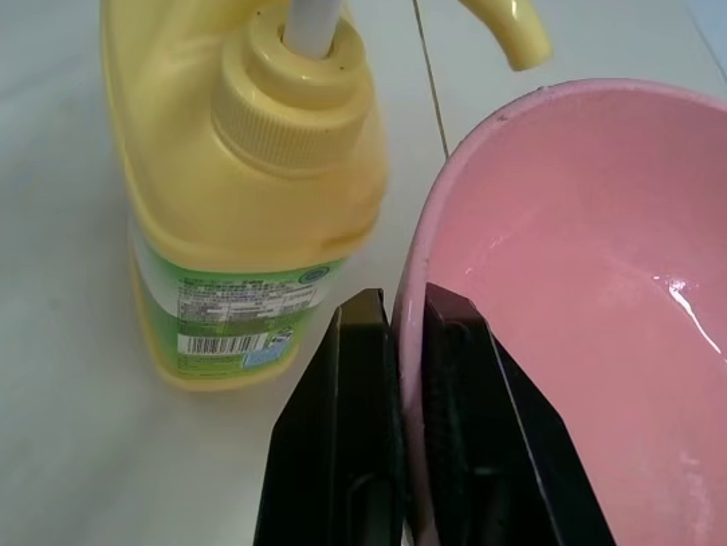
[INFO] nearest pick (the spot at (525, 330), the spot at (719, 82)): The spot at (525, 330)
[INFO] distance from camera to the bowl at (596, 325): 14.4 cm
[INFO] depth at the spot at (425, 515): 6.6 cm
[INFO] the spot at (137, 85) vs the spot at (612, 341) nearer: The spot at (137, 85)
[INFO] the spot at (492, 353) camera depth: 7.2 cm
